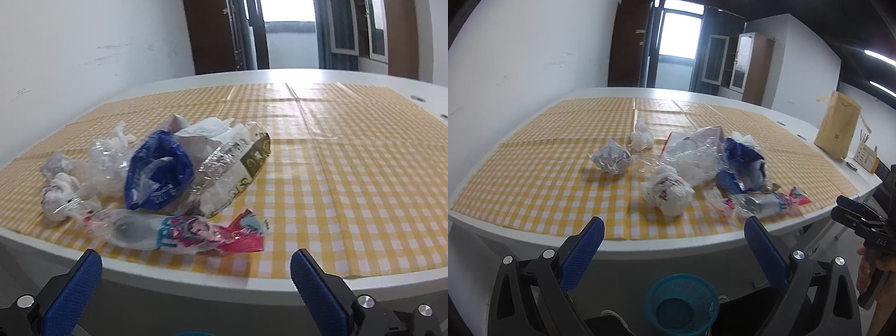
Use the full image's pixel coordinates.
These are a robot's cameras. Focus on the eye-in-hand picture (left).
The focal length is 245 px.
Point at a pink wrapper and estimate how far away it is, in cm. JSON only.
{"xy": [198, 235], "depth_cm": 19.7}
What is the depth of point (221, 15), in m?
1.974
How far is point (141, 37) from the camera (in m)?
1.405
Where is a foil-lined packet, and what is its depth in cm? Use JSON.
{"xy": [238, 168], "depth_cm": 27.2}
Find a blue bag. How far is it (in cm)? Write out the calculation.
Location: (158, 172)
Edges: (125, 204), (182, 147)
Span in pixels = √((182 − 125)² + (204 − 147)²) = 81 px
Real span ≈ 8.7 cm
Depth = focal length × real span / span in pixels = 245 × 8.7 / 81 = 26.3 cm
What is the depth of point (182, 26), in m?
2.037
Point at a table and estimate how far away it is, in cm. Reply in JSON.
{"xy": [277, 292], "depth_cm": 16.3}
